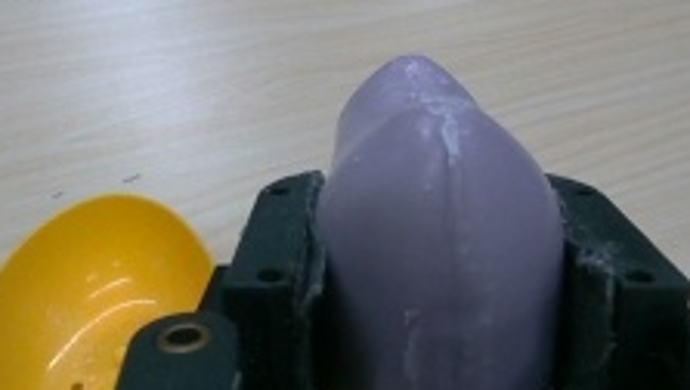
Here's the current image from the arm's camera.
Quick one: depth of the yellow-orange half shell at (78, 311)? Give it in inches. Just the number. 9.3
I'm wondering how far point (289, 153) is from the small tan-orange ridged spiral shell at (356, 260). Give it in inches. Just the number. Small tan-orange ridged spiral shell not found.
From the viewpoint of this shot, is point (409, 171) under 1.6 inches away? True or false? False.
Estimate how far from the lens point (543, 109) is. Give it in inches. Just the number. 14.4
